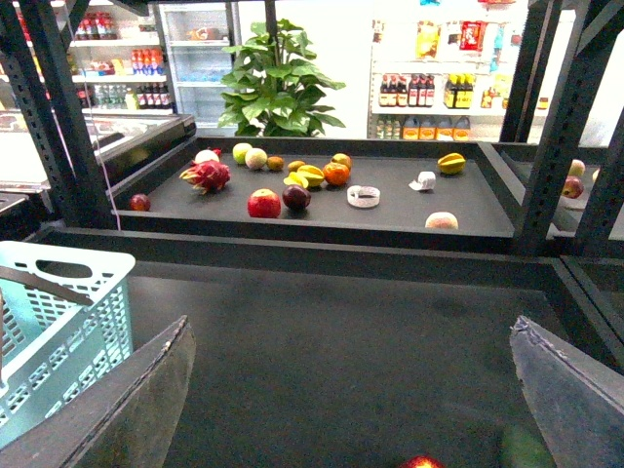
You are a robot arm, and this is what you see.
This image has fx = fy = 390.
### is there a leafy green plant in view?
yes, at the back

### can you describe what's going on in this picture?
it looks like a grocery store setup with dark display surfaces, and fruit is scattered over the one further back. behind that are lit shelves of bottles and cans with a big leafy plant between them. a pale basket or crate sits on the left, and two grey gripper fingers poke in from the sides.

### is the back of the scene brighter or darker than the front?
brighter, the shelves are brightly lit

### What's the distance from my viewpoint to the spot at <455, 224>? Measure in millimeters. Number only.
973

